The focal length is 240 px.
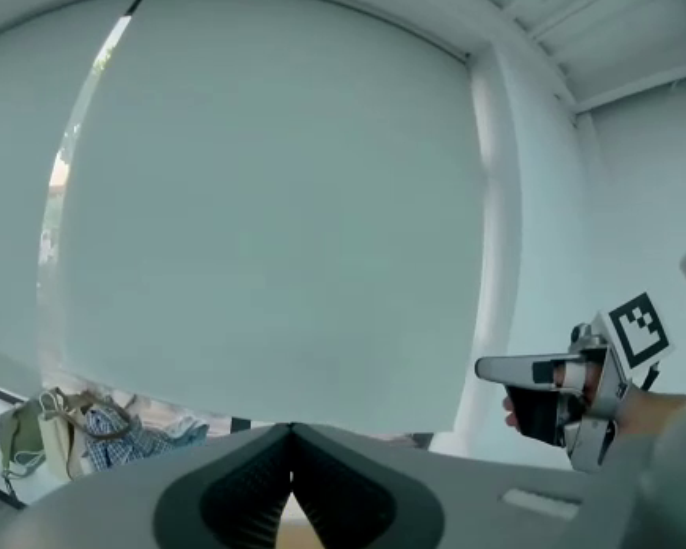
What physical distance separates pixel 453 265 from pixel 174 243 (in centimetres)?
104.2

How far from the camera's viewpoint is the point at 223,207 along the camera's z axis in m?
0.71

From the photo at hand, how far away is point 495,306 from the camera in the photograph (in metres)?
1.02

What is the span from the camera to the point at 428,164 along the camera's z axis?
3.196 feet

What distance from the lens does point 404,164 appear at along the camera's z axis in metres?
0.93

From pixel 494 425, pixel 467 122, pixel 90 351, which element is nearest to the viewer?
pixel 90 351

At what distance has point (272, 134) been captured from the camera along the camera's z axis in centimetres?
77.5

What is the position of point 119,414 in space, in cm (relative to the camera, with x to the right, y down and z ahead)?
(-64.9, 40.9, 43.0)

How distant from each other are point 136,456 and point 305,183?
1015mm

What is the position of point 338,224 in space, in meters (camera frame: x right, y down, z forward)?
(-0.014, -0.173, 0.836)

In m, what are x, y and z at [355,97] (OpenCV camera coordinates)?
(0.080, -0.722, 0.888)

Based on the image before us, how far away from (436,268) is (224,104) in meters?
1.00

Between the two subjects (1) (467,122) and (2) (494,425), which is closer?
(2) (494,425)

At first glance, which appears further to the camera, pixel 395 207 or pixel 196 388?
pixel 395 207

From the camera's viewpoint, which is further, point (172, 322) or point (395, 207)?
point (395, 207)

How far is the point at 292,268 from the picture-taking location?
78.1 centimetres

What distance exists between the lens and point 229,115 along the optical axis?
72.2 centimetres

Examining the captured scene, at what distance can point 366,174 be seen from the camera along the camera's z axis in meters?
0.88

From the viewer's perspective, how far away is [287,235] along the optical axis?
781mm

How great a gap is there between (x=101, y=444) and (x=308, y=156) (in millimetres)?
1106

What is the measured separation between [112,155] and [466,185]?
1.42 m

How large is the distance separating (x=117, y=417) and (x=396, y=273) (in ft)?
3.42

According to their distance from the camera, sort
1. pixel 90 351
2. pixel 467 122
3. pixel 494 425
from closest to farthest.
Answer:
pixel 90 351 → pixel 494 425 → pixel 467 122
